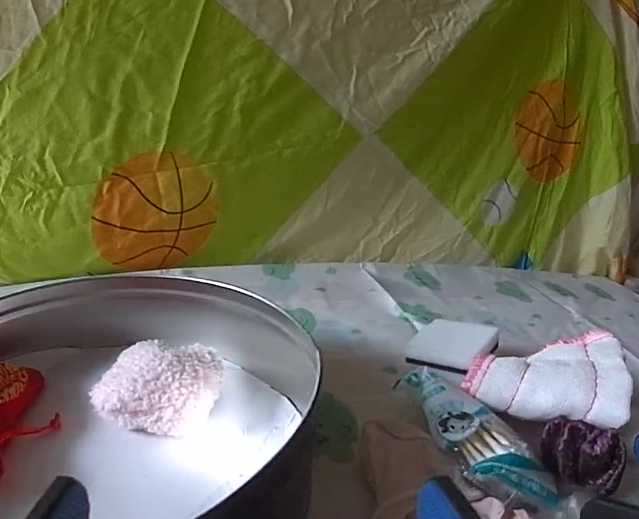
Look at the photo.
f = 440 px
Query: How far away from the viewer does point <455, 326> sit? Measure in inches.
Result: 12.9 in
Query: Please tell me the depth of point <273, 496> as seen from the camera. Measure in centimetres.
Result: 13.1 cm
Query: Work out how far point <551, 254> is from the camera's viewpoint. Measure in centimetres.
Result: 63.4 cm
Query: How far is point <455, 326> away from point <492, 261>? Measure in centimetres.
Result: 32.9 cm
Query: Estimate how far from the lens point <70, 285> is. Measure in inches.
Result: 11.4 in
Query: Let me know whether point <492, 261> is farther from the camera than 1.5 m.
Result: No
